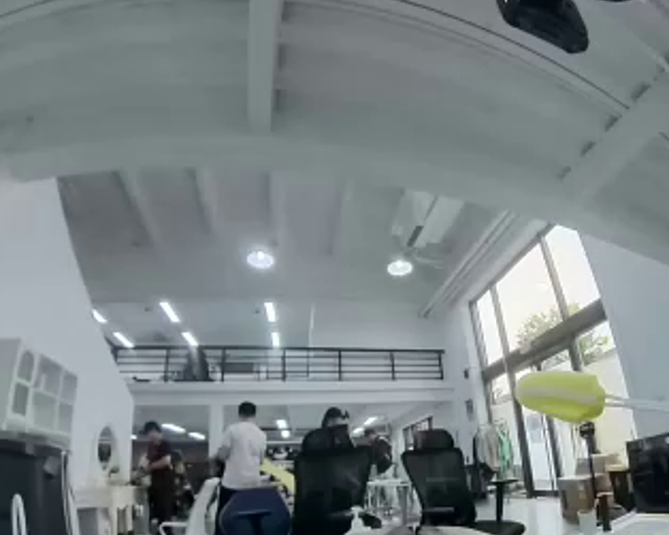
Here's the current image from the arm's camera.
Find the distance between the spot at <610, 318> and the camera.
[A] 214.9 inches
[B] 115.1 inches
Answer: [B] 115.1 inches
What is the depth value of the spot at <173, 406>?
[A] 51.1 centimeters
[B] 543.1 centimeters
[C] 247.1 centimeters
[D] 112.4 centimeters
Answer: [B] 543.1 centimeters
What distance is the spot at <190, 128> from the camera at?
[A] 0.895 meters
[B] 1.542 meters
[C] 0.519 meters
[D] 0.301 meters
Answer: [B] 1.542 meters
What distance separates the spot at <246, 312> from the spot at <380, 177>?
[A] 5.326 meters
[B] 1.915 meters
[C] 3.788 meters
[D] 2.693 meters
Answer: [A] 5.326 meters
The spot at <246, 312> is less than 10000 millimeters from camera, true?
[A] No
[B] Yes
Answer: [B] Yes
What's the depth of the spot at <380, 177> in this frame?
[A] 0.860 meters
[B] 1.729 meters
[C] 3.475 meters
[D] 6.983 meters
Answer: [B] 1.729 meters
